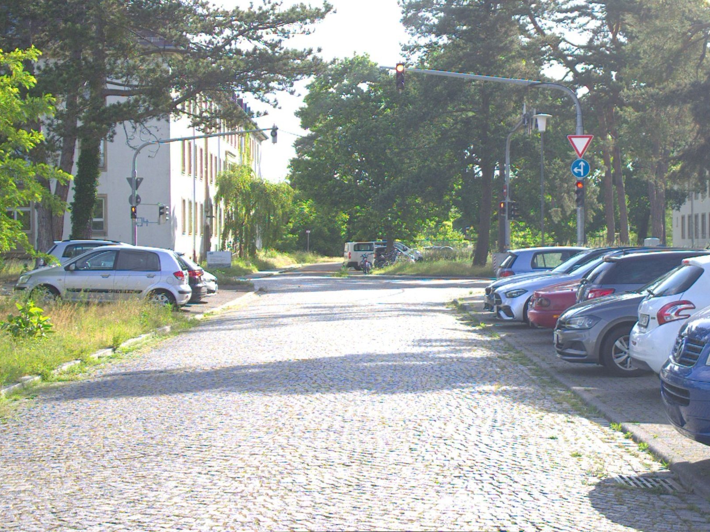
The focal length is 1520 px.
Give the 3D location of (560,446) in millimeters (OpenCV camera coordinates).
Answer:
(1618, 1412, 11972)

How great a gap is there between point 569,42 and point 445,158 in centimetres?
964

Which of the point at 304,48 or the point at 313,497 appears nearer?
the point at 313,497

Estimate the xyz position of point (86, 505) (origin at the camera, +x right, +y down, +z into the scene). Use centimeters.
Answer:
(-158, 140, 898)

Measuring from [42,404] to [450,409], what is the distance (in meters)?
4.16

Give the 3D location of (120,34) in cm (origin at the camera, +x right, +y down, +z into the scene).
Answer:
(-848, -832, 5498)

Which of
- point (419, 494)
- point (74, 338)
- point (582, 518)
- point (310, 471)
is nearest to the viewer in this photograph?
point (582, 518)

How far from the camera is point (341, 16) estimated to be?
2152 inches

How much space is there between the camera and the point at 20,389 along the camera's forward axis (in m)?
16.2

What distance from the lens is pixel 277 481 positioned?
992cm

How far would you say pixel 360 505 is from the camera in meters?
9.13

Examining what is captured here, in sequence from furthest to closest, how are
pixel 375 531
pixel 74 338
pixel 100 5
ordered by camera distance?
pixel 100 5 → pixel 74 338 → pixel 375 531

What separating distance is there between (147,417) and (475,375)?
5.58 m

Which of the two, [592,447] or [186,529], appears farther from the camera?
[592,447]

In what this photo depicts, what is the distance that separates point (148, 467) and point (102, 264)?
23.2 meters

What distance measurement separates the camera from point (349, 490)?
9.60 metres

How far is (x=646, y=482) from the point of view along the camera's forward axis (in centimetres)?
1064

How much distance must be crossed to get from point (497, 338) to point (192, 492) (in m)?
17.0

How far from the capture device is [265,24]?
53.5m

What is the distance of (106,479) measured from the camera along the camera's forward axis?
1009 cm

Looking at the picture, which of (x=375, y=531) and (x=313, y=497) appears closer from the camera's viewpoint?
(x=375, y=531)

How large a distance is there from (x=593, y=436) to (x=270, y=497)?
4.39 meters

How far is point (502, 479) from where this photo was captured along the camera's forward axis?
10.2 metres
